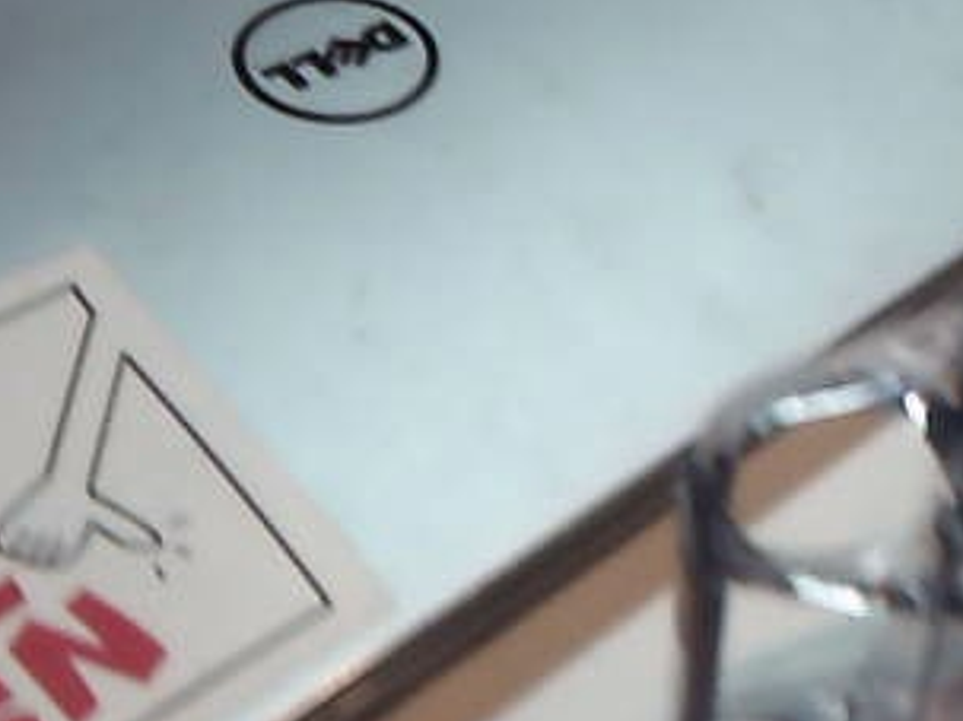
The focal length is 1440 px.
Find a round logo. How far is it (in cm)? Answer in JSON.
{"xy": [332, 55], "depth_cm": 29.1}
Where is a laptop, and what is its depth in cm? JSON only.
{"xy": [224, 195], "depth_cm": 26.3}
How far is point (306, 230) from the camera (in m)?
0.260
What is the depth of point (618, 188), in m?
0.278
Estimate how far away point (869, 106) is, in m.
0.303
